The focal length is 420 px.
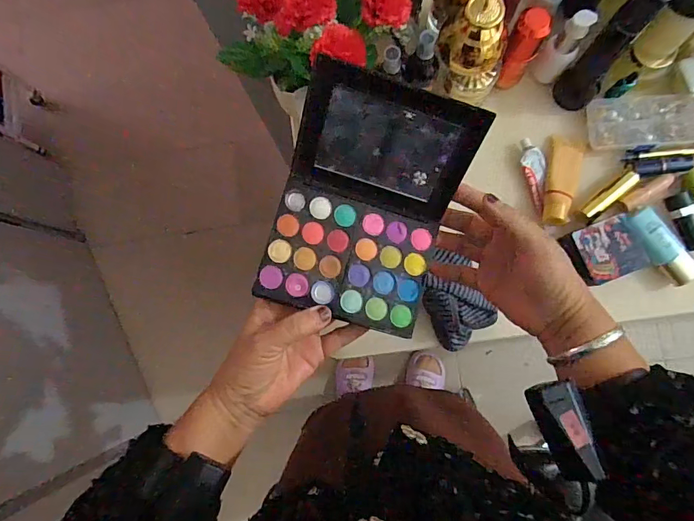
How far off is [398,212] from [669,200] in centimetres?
38.8

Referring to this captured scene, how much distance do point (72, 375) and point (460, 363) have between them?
1.02 m

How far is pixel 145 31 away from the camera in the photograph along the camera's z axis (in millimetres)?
2019

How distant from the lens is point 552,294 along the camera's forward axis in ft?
1.12

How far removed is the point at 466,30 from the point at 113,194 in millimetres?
1586

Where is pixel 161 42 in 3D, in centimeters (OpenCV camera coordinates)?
(-89.1, -104.7, 203.2)

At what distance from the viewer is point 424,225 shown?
14.78 inches

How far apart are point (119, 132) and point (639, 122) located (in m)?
1.71

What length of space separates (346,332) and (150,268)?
4.849 ft

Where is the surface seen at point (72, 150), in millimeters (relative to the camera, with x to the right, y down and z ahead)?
(-982, -394, 1512)

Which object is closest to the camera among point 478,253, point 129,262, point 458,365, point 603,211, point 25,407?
point 478,253

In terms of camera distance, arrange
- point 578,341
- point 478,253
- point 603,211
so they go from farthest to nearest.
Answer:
point 603,211 > point 478,253 > point 578,341

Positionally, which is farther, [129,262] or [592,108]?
[129,262]

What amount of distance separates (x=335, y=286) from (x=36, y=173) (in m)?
1.53

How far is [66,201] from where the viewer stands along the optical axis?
60.93 inches

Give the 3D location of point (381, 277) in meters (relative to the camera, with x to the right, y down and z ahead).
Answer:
(0.030, 0.014, 0.367)

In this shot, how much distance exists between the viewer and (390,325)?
1.198 ft

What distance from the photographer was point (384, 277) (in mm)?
368

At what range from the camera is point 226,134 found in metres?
1.96

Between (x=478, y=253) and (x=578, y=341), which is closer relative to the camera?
(x=578, y=341)

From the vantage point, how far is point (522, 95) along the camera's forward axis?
57.2cm

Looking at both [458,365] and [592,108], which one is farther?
[458,365]

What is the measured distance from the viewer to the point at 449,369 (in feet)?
4.16
